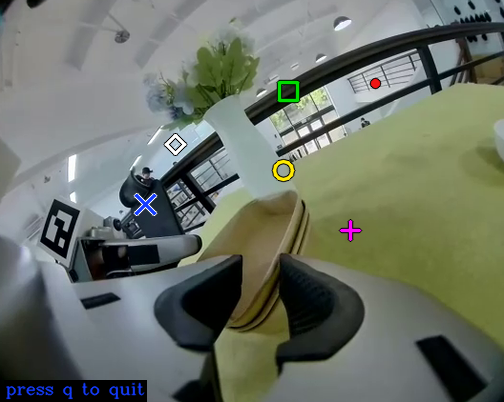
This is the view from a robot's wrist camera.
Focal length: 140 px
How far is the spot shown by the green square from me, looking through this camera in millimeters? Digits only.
435
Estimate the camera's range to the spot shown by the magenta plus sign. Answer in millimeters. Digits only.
167
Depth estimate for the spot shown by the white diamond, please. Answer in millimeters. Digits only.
4558
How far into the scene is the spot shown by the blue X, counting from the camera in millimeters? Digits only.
760
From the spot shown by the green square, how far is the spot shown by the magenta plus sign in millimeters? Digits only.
523
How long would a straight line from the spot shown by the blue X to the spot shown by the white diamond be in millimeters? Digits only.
4768
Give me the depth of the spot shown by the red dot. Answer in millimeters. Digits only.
2872
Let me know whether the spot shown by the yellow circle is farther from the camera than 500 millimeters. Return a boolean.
False
